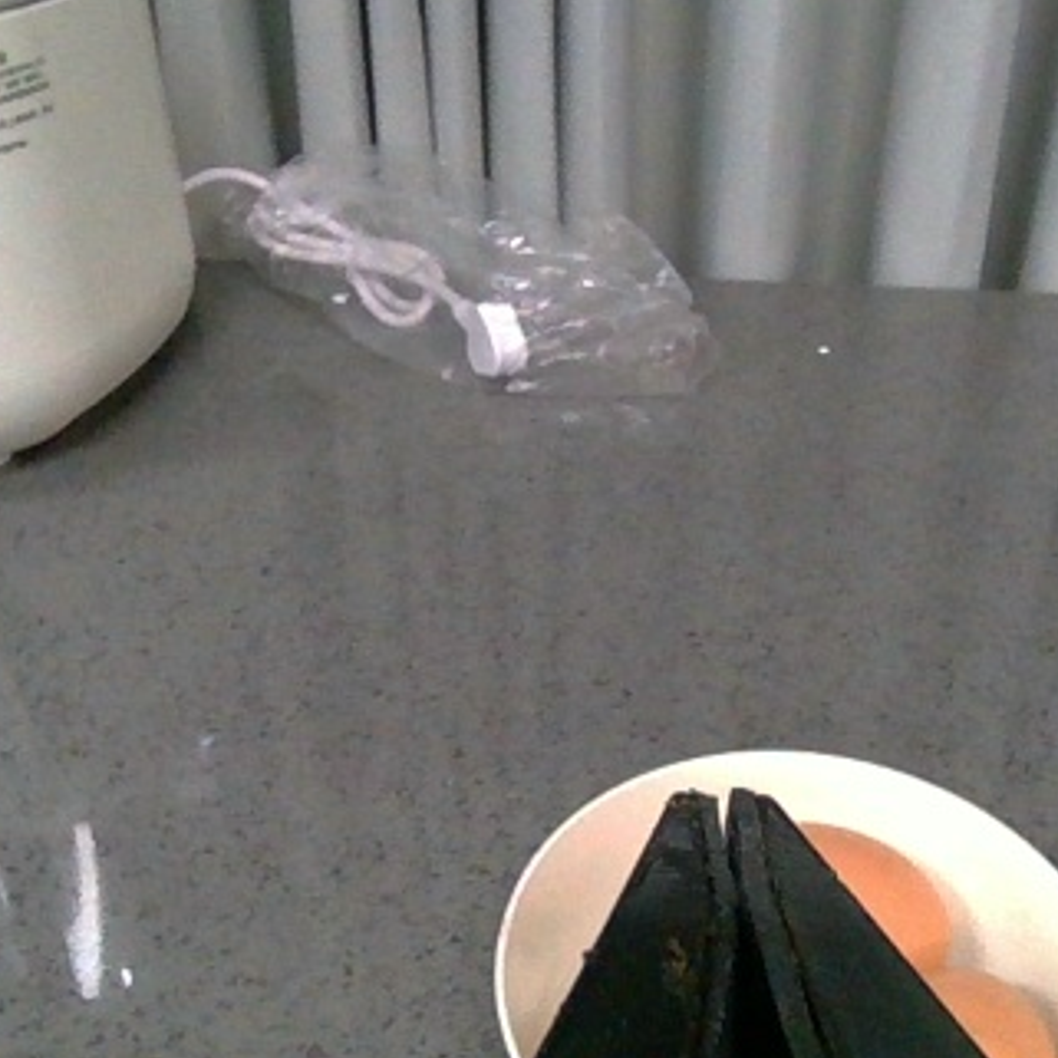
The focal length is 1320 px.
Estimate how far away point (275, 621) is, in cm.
42.0
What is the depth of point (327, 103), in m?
0.651
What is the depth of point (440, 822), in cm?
34.4
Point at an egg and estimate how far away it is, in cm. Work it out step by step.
Location: (888, 884)
Edge pixels: (844, 829), (946, 954)
Size in the image = √((946 − 844)² + (954 − 829)²) = 161 px
Real size ≈ 3.2 cm
Depth = focal length × real size ÷ size in the image = 1320 × 3.2 ÷ 161 = 26.2 cm
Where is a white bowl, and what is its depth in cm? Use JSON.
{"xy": [1026, 927], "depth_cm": 26.8}
